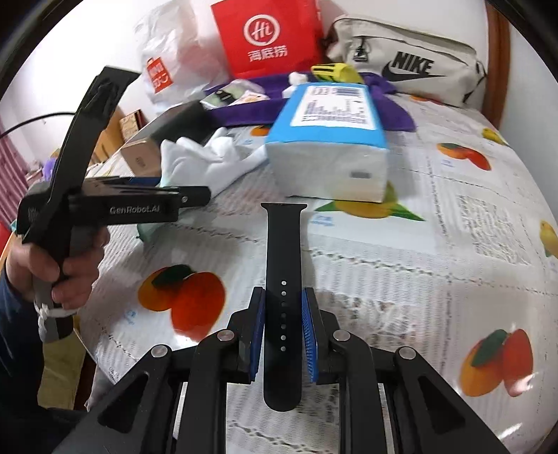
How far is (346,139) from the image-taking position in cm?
13.4

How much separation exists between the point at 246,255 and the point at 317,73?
35.1cm

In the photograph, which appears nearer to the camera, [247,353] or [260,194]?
[247,353]

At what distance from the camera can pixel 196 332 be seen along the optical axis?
0.406 feet

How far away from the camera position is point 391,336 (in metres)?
0.102

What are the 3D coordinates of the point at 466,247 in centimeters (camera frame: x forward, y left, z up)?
(12.2, -14.5, -1.3)

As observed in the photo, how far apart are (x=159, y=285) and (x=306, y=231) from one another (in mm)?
125

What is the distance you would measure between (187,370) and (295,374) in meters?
0.060

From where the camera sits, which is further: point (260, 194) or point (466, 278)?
point (260, 194)

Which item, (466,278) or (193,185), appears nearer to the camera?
(466,278)

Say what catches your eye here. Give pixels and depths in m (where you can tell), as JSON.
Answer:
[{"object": "fruit-print cloth", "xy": [437, 245], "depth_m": 0.129}, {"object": "black watch strap", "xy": [283, 288], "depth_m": 0.121}, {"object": "glove", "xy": [208, 157]}]

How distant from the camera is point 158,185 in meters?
0.212

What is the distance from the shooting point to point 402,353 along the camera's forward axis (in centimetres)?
6.1

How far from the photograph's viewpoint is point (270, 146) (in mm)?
149

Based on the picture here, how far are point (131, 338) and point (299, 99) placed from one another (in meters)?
0.259

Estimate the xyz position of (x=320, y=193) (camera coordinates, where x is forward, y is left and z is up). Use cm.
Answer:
(17.4, -3.4, 2.7)

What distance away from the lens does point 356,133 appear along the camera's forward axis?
0.136 m

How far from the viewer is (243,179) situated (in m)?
0.215
